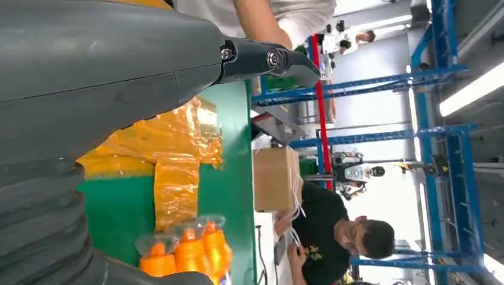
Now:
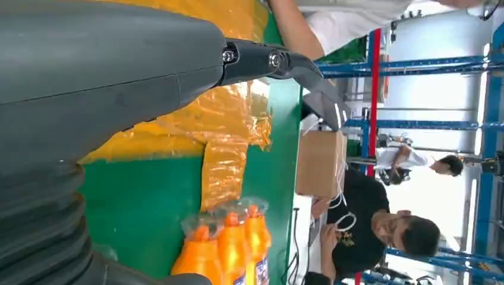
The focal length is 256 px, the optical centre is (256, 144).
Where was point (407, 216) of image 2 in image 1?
[364, 221]
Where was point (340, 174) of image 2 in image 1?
[296, 186]
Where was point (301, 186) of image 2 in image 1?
[259, 202]
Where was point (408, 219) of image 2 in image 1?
[365, 224]
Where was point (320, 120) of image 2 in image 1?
[270, 138]
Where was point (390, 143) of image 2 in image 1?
[344, 160]
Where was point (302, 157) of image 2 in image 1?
[258, 174]
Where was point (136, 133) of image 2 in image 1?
hidden
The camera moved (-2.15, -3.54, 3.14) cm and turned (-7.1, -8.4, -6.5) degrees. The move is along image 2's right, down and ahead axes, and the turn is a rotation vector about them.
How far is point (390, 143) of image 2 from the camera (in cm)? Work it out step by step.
Match in image 1: (344, 160)
Lens distortion: small
Corrected for the turn = (344, 160) rotated by (7.1, 8.4, 6.5) degrees = (387, 141)
Disparity in x = 387 - 390 = -3 px, too small to triangulate
Depth ≈ 307.4 cm
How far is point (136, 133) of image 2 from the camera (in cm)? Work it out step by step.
Match in image 1: hidden, so can't triangulate
Depth ≈ 29.8 cm
